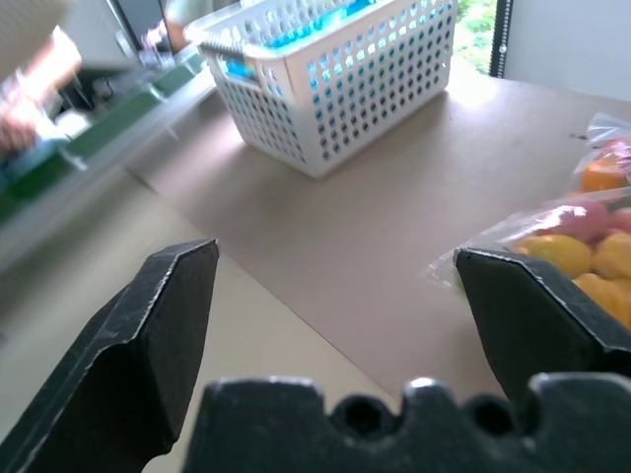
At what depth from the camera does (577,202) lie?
0.819ft

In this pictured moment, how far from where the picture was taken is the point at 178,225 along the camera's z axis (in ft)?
1.333

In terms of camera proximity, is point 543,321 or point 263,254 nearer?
point 543,321

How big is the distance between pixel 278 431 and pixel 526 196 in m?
0.341

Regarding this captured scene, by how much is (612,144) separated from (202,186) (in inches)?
15.08

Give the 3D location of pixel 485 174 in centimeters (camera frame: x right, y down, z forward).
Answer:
(15.8, -5.6, 35.8)

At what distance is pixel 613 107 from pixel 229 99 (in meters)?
0.397

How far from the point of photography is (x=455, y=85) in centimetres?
49.3

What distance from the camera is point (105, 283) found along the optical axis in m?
0.366

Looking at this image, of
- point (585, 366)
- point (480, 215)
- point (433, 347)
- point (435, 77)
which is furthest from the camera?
point (435, 77)

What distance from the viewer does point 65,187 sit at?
38.8cm

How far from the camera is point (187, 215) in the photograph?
415 mm

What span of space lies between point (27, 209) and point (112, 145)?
115 mm

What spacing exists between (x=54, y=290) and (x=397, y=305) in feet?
1.066

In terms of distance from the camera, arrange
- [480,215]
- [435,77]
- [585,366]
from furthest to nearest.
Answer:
[435,77], [480,215], [585,366]

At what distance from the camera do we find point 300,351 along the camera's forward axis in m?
0.269

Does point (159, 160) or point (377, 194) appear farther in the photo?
point (159, 160)

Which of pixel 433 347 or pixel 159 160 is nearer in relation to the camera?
pixel 433 347

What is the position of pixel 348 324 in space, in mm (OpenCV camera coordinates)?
(25, 62, 276)

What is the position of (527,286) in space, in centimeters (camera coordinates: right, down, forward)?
(4.0, 0.9, 7.3)

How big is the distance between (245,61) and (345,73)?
92 millimetres

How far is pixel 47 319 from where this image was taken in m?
0.347

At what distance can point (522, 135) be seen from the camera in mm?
389
